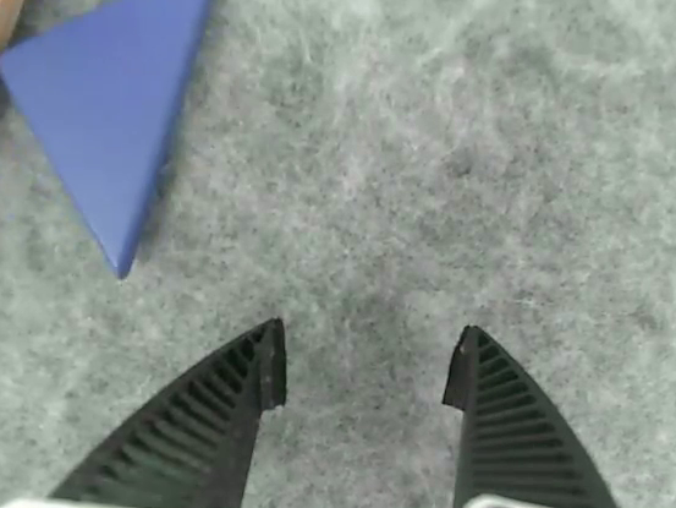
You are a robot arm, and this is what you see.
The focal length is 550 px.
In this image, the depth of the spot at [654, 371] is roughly one hundred fifty millimetres.
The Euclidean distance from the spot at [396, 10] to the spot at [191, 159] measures fifty-seven millimetres.
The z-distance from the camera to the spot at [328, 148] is one hundred twenty-six millimetres.
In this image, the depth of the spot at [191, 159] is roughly one hundred twenty millimetres.
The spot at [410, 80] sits one hundred twenty-eight millimetres from the camera.
